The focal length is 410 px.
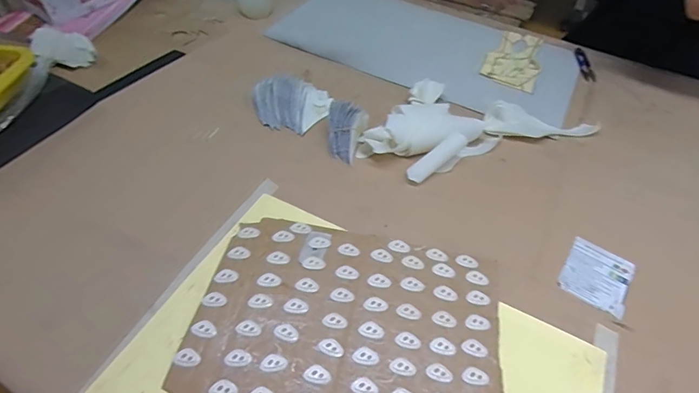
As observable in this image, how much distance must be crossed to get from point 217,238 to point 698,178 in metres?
0.692

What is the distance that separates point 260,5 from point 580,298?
72.1 centimetres

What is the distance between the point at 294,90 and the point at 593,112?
19.55 inches

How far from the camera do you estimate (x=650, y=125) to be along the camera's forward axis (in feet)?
2.226

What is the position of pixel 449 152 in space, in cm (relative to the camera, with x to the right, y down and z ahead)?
(14.2, -6.2, 58.0)

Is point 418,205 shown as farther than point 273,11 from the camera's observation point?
No

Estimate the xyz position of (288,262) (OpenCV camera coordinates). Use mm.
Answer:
(-71, 77, 476)

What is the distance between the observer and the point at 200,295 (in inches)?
17.63

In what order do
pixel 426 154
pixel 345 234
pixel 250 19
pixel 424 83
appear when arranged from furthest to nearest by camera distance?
1. pixel 250 19
2. pixel 424 83
3. pixel 426 154
4. pixel 345 234

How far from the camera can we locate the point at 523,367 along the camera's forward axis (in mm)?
417

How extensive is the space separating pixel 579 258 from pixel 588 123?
27.8 cm

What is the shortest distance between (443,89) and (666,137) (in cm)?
36.6

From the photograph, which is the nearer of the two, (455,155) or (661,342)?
(661,342)

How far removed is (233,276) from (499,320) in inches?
11.67

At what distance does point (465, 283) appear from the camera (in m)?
0.471

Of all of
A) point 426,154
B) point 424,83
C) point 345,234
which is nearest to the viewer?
point 345,234

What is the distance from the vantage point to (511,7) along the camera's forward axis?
2.012m

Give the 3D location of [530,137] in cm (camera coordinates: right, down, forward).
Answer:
(27.8, -9.0, 63.1)

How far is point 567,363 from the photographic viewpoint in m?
0.423

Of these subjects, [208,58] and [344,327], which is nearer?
[344,327]

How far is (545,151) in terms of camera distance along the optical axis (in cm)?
61.4

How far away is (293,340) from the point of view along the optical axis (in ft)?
1.381

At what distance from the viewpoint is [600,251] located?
0.511 metres
